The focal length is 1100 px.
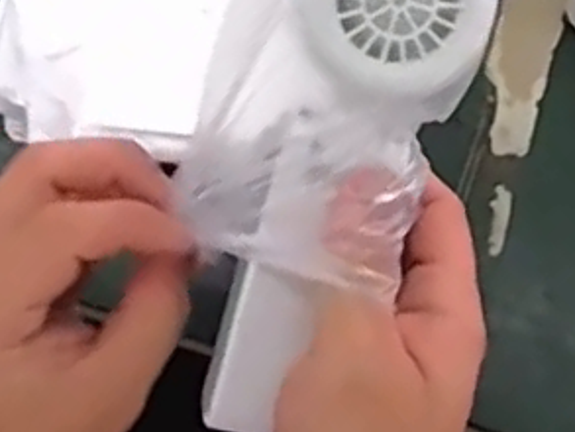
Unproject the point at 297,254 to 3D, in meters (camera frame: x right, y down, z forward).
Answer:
(0.003, 0.011, 0.319)

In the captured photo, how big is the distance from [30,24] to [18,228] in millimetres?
124

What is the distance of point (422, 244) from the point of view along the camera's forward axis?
1.107 ft

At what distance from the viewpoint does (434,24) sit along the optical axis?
30.6 cm

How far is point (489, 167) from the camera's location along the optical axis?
0.464 m

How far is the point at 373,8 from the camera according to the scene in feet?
0.996

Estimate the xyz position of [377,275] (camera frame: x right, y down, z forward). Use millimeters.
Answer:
(26, 17, 311)

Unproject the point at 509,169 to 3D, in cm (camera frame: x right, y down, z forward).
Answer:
(9.4, -2.0, 46.4)

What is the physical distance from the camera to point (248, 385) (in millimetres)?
336

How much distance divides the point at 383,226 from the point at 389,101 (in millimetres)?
36

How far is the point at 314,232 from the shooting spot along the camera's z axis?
315 mm

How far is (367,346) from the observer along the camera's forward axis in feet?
1.000

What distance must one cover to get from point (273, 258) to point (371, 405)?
0.051 m

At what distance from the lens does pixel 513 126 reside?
46.4cm

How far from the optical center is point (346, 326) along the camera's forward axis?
12.08 inches

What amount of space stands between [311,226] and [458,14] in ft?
0.240
